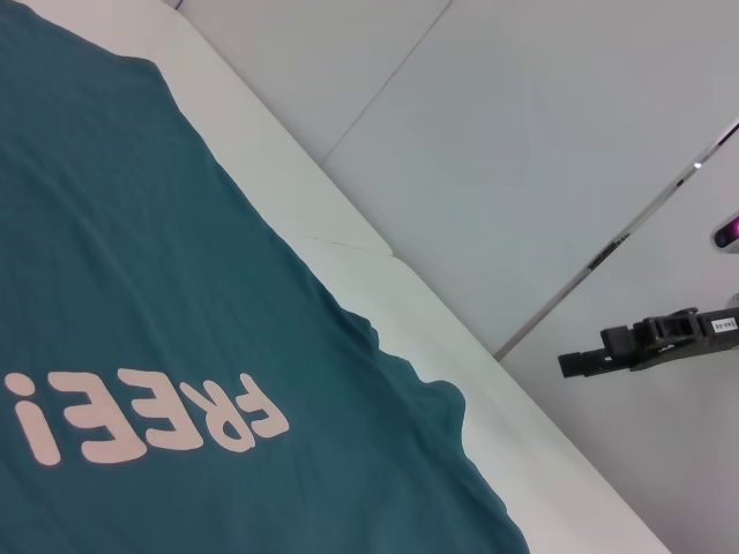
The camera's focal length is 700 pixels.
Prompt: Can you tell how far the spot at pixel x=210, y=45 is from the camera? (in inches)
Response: 43.5

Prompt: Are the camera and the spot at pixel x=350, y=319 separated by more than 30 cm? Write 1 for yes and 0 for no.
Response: 1

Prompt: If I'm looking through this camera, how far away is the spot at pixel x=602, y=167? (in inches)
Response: 32.6

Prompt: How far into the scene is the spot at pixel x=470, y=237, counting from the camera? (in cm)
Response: 90.8

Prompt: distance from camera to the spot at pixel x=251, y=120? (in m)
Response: 0.934

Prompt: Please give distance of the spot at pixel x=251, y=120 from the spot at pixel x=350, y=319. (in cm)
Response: 42.9

